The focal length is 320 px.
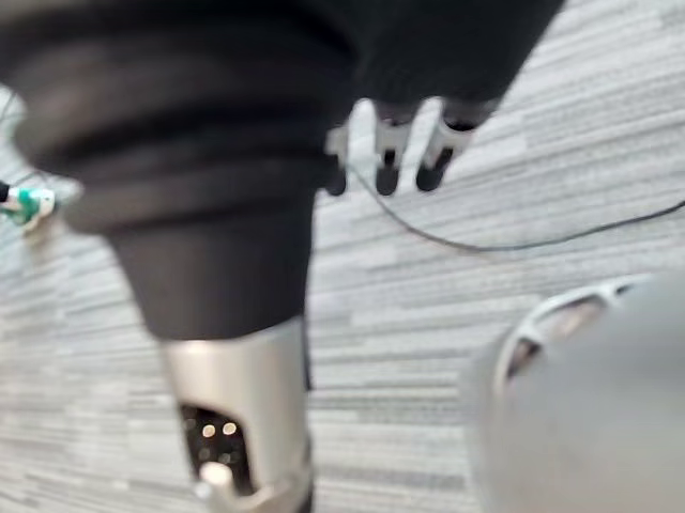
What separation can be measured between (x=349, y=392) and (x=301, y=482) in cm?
63.4

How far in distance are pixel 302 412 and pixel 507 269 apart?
594 millimetres

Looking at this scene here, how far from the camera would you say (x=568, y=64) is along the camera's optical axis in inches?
22.83

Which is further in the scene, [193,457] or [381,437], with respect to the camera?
[381,437]

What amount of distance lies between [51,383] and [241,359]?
151.4cm

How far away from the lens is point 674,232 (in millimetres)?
478

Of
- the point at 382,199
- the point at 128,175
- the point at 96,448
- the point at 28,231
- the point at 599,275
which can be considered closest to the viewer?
the point at 128,175

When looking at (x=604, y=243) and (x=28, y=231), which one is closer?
(x=604, y=243)

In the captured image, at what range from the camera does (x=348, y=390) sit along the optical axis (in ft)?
2.17

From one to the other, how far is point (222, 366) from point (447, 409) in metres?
0.62

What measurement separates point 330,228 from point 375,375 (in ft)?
1.11

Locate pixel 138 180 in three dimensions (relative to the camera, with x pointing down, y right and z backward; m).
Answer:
(-0.012, -0.026, -0.043)

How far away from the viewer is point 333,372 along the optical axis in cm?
68.3

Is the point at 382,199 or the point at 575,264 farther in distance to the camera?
the point at 382,199

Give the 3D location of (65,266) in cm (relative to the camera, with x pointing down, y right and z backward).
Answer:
(-0.2, -99.8, -120.0)

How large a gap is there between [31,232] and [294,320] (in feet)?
6.15

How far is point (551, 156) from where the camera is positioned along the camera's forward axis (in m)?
0.57

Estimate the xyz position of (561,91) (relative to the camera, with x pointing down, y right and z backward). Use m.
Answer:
(-0.320, 0.417, -0.579)

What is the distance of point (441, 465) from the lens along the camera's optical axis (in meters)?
0.56

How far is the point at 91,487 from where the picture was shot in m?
0.95

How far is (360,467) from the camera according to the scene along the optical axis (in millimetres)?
625

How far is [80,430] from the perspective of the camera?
39.86 inches

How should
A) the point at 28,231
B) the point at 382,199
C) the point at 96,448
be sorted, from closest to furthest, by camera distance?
the point at 382,199, the point at 96,448, the point at 28,231
